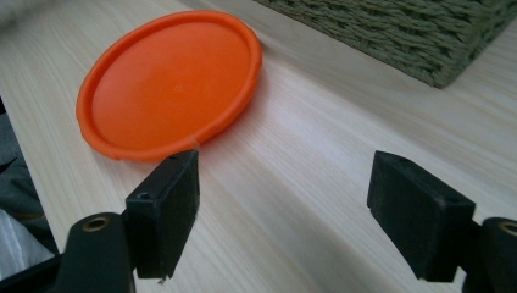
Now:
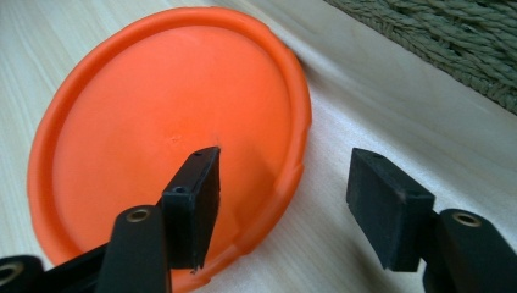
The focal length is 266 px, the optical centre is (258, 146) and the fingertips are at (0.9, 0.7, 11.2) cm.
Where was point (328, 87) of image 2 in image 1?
[277, 55]
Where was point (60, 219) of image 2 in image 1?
[98, 130]
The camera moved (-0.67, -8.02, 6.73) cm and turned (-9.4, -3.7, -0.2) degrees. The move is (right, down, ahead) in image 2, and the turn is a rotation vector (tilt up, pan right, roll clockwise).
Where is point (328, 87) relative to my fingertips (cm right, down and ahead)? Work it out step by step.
Match in image 1: (277, 55)
Lens distortion: small
Corrected for the turn = (277, 55) rotated by (9.4, 3.7, 0.2) degrees = (297, 2)
Shift in y = 2 - 87 = -85 px
Pixels from centre = 2 - 146 = -144 px
Depth = (focal length * move down - pixels from centre * move ahead) / shift = (266 * (-8.02) - (-144) * 6.73) / (-85) = (-2133.32 - (-969.12)) / (-85) = -1164.2 / (-85) = 13.7 cm
Right of the camera = (x - centre x) * depth / focal length = (328 - 258) * 13.7 / 266 = 3.6 cm
Down from the camera = (y - centre y) * depth / focal length = (87 - 146) * 13.7 / 266 = -3.0 cm
Offset = (right, down, depth) - fingertips = (3.6, -3.0, 13.7) - (0.9, 0.7, 11.2) = (2.7, -3.7, 2.5) cm
If I closed now, would that point be between the fingertips? no
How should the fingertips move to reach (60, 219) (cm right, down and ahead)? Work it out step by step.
Match in image 1: (98, 130)
Lens distortion: small
Corrected for the turn = (98, 130) rotated by (9.4, 3.7, 0.2) degrees = (117, 86)
Shift in y = 86 - 219 = -133 px
Pixels from centre = 86 - 146 = -60 px
Depth = (focal length * move down - pixels from centre * move ahead) / shift = (266 * (-8.02) - (-60) * 6.73) / (-133) = (-2133.32 - (-403.8)) / (-133) = -1729.52 / (-133) = 13.0 cm
Right of the camera = (x - centre x) * depth / focal length = (60 - 258) * 13.0 / 266 = -9.7 cm
Down from the camera = (y - centre y) * depth / focal length = (219 - 146) * 13.0 / 266 = 3.6 cm
Offset = (right, down, depth) - fingertips = (-9.7, 3.6, 13.0) - (0.9, 0.7, 11.2) = (-10.6, 2.9, 1.8) cm
If I closed now, would that point be between the fingertips? no
